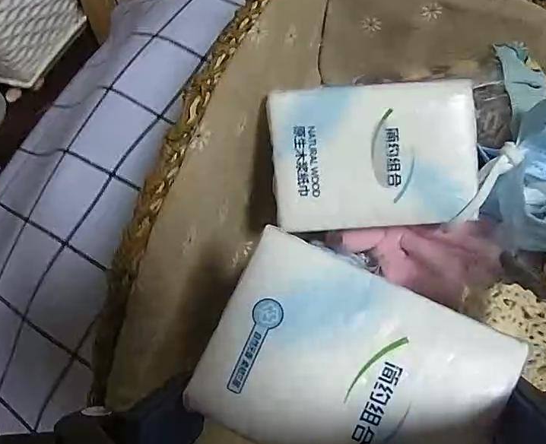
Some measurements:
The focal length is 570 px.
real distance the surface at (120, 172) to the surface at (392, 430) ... 19.5 cm.
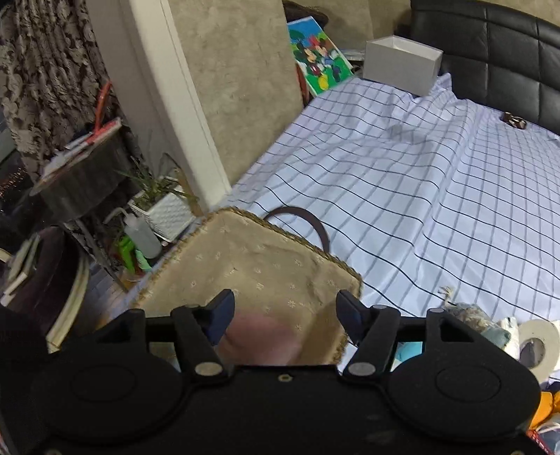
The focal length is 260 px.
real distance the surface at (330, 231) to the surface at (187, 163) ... 33.7 cm.
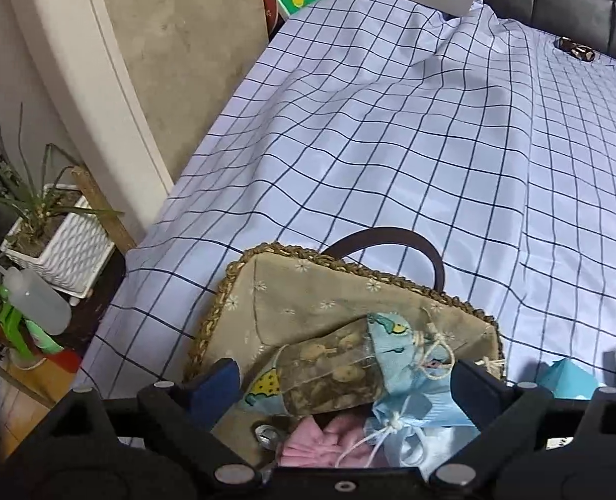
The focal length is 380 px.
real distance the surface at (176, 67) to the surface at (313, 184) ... 26.1 cm.
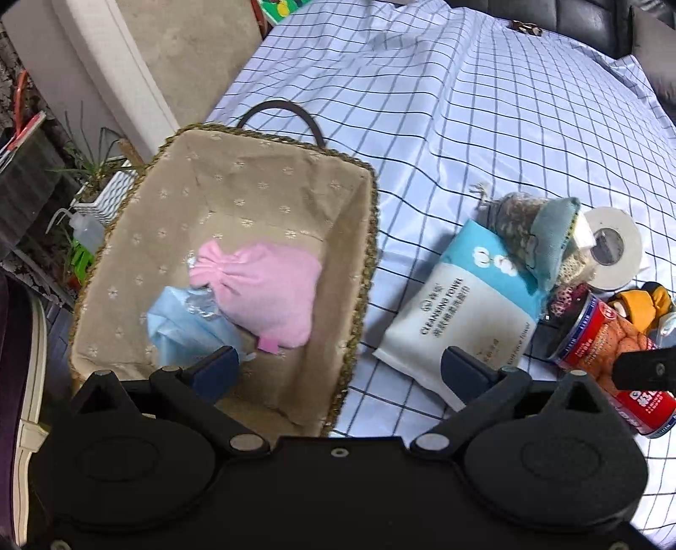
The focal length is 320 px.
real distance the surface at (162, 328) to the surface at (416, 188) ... 27.4 cm.
